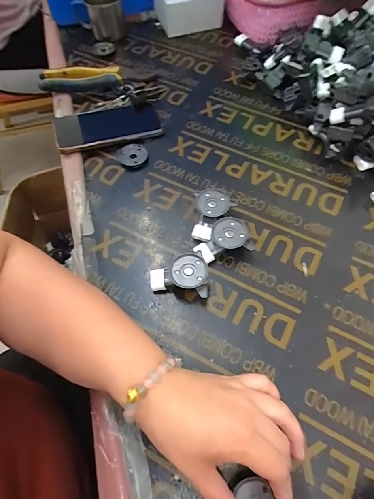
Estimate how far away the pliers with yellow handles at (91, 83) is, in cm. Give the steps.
Endpoints: (39, 81), (145, 86)
Real size ≈ 18.3 cm
Size in the image = √((145 − 39)² + (86 − 81)²) = 106 px
Focal length ≈ 310 px
Distance from the camera = focal length × real size / size in the image = 310 × 18.3 / 106 = 53.5 cm
